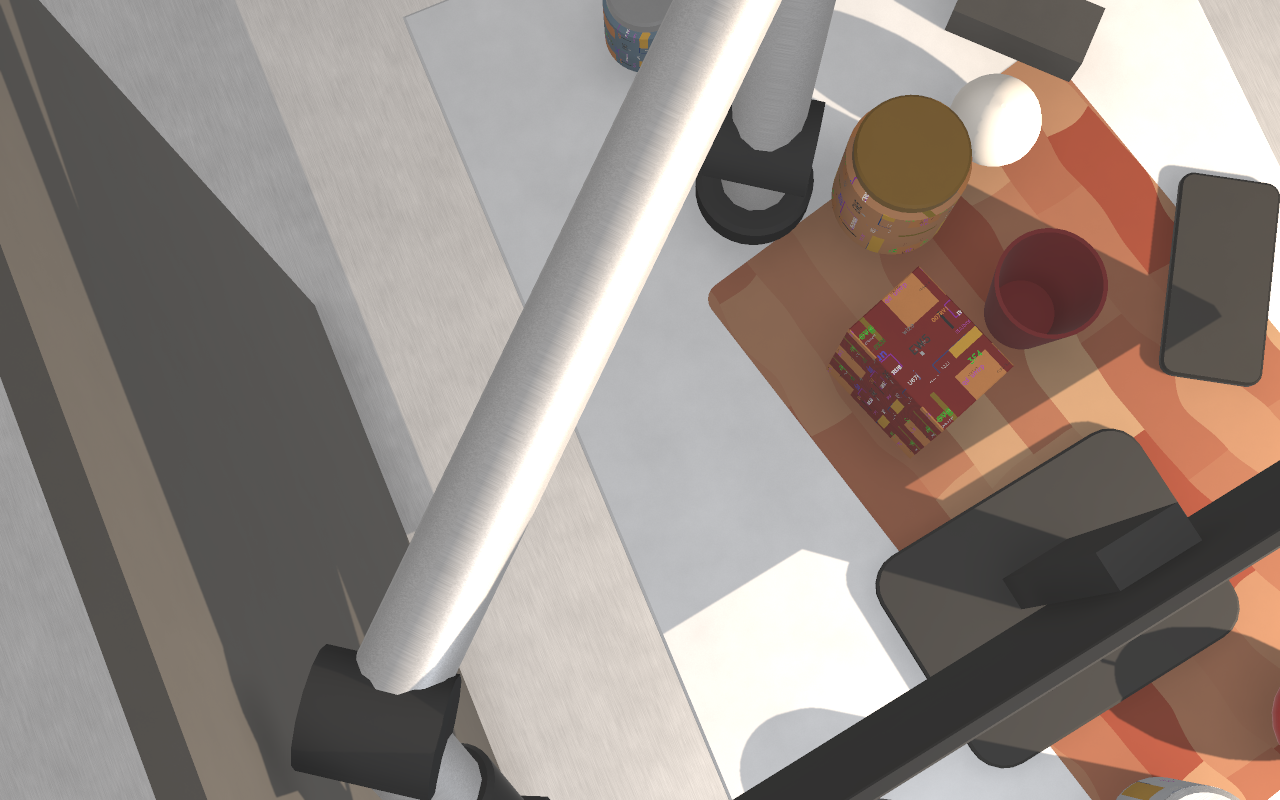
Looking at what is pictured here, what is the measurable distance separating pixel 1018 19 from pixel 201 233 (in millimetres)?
644

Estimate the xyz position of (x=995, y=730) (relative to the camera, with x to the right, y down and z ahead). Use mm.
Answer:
(249, 232, 1253)

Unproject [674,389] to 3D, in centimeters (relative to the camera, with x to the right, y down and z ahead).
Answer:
(2.5, -0.8, 130.2)

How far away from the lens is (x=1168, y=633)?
1.262 meters

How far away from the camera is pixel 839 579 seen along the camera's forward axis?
1.280m

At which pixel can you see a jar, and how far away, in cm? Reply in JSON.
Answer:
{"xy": [901, 174], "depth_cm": 119.7}

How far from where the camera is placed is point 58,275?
87.4 cm

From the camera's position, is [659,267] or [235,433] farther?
[659,267]

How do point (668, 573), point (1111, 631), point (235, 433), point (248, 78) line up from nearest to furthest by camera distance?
1. point (1111, 631)
2. point (235, 433)
3. point (668, 573)
4. point (248, 78)

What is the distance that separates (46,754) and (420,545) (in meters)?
1.250

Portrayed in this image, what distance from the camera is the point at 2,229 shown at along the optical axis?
80.4 centimetres

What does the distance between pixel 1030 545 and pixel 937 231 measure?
23.7cm

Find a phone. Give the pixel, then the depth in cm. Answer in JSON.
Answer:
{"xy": [1219, 280], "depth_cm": 130.3}

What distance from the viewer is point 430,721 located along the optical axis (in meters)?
0.876

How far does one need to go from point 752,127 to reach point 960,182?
152 millimetres

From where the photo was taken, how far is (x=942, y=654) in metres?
1.261

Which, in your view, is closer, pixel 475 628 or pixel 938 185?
pixel 475 628

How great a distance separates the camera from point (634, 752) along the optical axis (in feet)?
6.449

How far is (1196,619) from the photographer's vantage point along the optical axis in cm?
126.4
